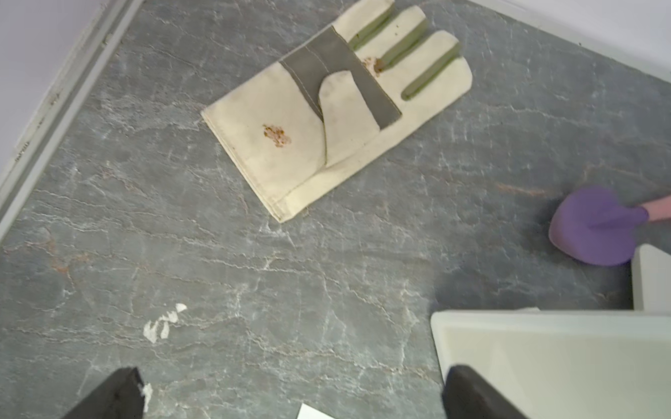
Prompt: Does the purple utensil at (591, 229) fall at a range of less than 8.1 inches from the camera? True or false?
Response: false

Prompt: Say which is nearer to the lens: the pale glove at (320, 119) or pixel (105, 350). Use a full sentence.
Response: Between the pale glove at (320, 119) and pixel (105, 350), the one more in the foreground is pixel (105, 350).

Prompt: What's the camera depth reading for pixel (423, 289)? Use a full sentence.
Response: The picture puts pixel (423, 289) at a depth of 12.7 inches.

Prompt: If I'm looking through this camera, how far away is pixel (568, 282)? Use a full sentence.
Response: Pixel (568, 282) is at a depth of 14.1 inches.

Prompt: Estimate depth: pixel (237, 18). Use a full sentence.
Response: Looking through the camera, pixel (237, 18) is about 13.4 inches away.

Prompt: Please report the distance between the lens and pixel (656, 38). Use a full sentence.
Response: The distance from the camera to pixel (656, 38) is 16.9 inches.

